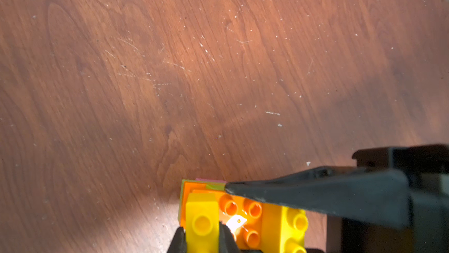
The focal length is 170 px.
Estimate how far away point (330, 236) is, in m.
0.110
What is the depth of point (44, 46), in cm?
14.8
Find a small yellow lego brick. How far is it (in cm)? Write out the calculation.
Pixel: (202, 208)
Edges: (185, 235), (219, 234)
Apparent size = √((219 - 185)² + (235 - 234)²) = 34 px
Physical size ≈ 1.5 cm
Distance = focal length × physical size / apparent size = 170 × 1.5 / 34 = 7.5 cm
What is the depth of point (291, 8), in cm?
22.0
